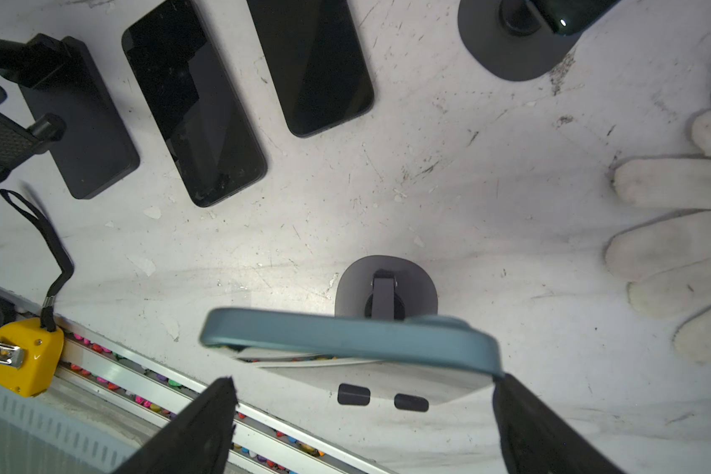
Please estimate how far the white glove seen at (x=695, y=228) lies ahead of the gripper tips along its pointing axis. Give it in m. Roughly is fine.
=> 0.11 m
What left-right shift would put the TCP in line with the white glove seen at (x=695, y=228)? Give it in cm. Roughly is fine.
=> 23 cm to the right
